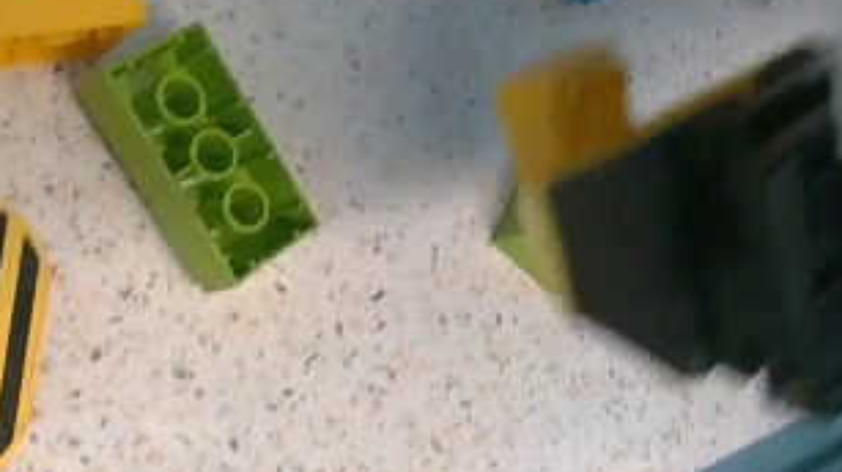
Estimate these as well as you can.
Input: When adding a border on one side to centre the green brick located at (165, 108), which side is left without a border, left or right?
Output: right
Input: Suppose the right side of the image were blacked out. Would the green brick located at (165, 108) be hidden?
Output: no
